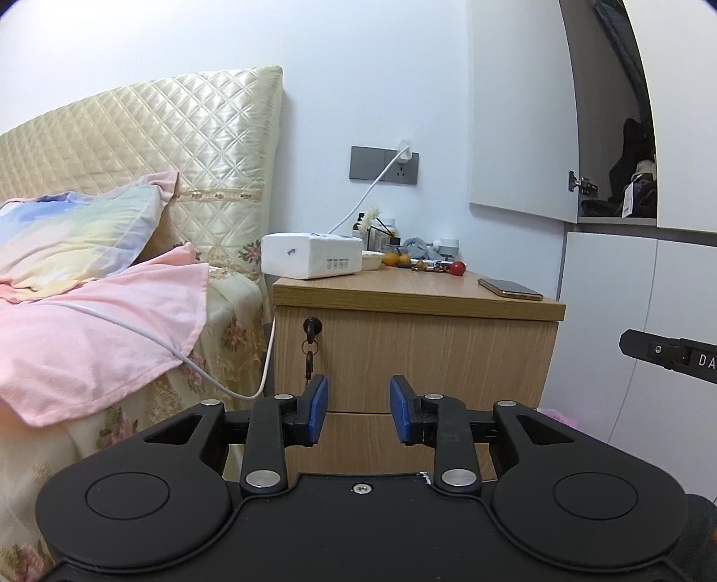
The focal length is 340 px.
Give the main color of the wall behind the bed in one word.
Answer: White
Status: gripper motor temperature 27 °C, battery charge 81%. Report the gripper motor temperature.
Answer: The gripper motor temperature is 27 °C.
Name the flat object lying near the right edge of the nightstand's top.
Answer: A smartphone
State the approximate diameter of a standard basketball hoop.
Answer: About 46 cm (18 inches)
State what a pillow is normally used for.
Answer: A pillow is used to support the head while resting or sleeping.
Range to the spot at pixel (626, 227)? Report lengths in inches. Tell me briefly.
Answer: Seen from the camera, the spot at pixel (626, 227) lies at a depth of 24 in.
